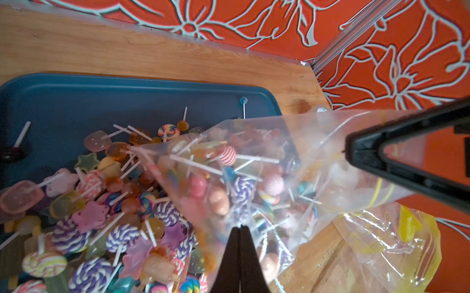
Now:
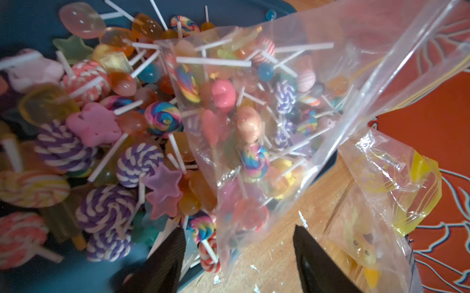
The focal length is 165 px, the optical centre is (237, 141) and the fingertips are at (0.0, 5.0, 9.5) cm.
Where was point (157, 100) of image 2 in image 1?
[138, 189]
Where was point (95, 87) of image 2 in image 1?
[96, 188]
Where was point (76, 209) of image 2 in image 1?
[69, 279]
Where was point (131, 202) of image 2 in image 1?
[108, 271]
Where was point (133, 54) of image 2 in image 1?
[125, 158]
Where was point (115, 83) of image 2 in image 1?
[108, 184]
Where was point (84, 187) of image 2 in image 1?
[77, 259]
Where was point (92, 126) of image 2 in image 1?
[85, 219]
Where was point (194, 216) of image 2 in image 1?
[154, 285]
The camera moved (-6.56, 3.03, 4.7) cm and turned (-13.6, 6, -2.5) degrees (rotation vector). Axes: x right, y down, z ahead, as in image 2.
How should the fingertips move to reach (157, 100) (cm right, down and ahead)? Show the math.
In image 1: (138, 189)
Lens distortion: small, but non-square pixels can throw off triangulation
Estimated depth ≈ 11.4 cm
Right of the camera = (x - centre x) × depth / focal length = (157 - 237) × 11.4 / 165 = -5.5 cm
Down from the camera = (y - centre y) × depth / focal length = (100 - 141) × 11.4 / 165 = -2.8 cm
Offset = (right, down, depth) - fingertips = (-5.5, -2.8, 11.4) - (0.0, 5.0, 9.5) = (-5.5, -7.8, 1.9) cm
Between the fingers? no
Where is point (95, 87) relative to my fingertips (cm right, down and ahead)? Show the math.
In image 1: (96, 188)
Lens distortion: small, but non-square pixels can throw off triangulation
Estimated depth ≈ 9.8 cm
Right of the camera ≈ -8.5 cm
Down from the camera ≈ -3.0 cm
Offset = (right, down, depth) - fingertips = (-8.5, -3.0, 9.8) - (0.0, 5.0, 9.5) = (-8.5, -8.0, 0.3) cm
Between the fingers? no
